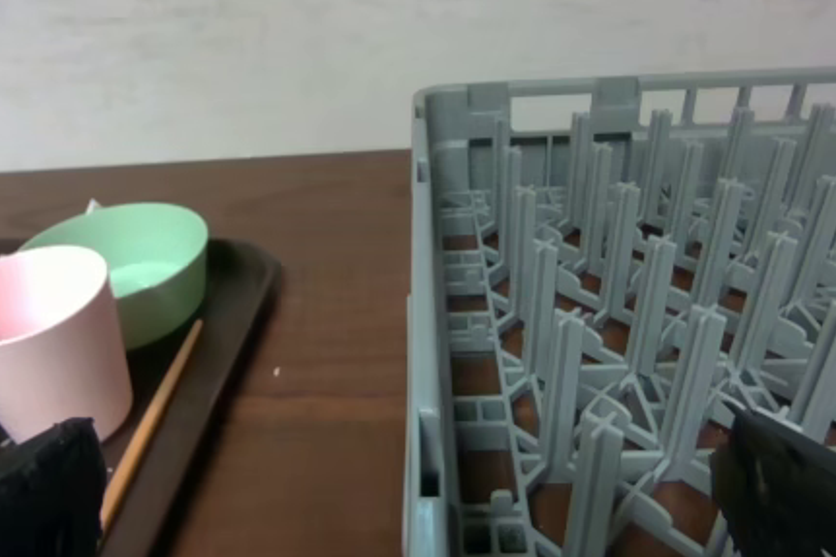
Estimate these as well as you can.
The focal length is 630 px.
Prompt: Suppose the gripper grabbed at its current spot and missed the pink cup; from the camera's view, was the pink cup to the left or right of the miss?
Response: Left.

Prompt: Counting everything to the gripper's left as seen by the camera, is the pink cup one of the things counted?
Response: Yes.

